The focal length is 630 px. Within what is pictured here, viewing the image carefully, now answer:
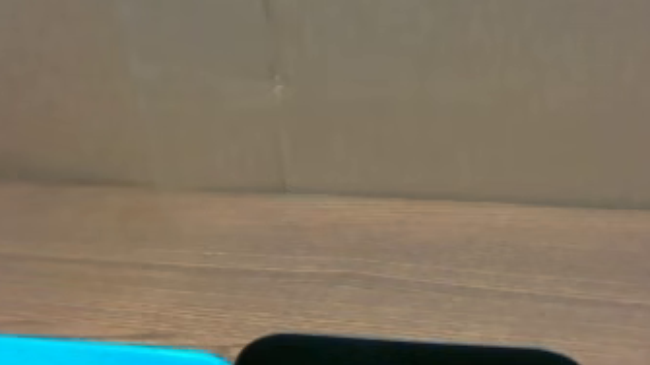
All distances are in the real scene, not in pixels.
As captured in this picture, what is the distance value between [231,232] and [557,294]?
28.6cm

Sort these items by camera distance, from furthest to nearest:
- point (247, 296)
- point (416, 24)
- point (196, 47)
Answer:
1. point (196, 47)
2. point (416, 24)
3. point (247, 296)

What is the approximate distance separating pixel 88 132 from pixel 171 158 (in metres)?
0.097

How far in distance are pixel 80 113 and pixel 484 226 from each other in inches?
16.86

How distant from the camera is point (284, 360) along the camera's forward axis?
362mm

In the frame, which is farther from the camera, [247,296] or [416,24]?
[416,24]

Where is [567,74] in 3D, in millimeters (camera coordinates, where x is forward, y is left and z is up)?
(542, -207, 91)

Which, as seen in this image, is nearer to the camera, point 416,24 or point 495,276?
point 495,276

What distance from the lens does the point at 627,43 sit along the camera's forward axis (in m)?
0.521

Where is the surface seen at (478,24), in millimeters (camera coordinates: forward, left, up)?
(540, -130, 133)

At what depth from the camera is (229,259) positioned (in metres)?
0.533

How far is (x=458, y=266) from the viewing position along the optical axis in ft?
1.646

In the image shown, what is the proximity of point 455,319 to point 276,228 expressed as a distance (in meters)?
0.208

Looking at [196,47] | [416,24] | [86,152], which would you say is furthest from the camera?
[86,152]

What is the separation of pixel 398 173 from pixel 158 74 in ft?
0.839

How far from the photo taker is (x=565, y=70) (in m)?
0.541

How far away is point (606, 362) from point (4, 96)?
632 mm

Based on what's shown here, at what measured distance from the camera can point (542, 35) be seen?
534 millimetres

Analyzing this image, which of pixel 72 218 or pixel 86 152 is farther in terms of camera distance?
pixel 86 152

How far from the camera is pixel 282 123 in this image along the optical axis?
2.033 ft

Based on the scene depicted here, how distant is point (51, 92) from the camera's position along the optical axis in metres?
0.664

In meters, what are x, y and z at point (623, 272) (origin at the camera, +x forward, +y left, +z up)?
(0.484, -0.231, -0.070)

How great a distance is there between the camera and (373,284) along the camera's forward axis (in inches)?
19.13
